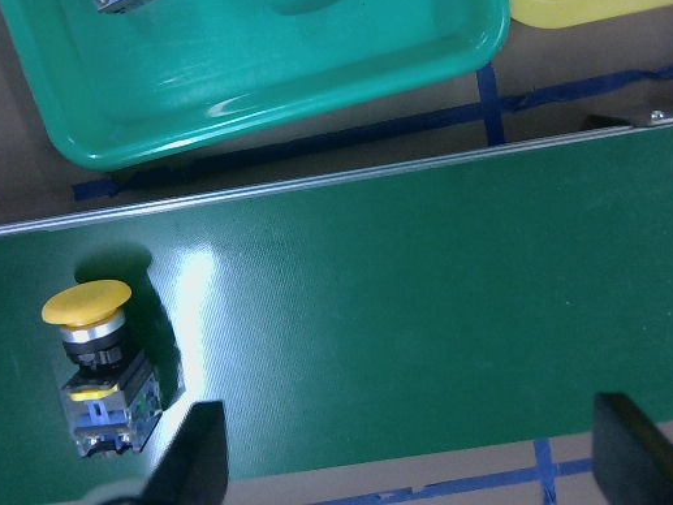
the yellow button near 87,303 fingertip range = 0.18 m
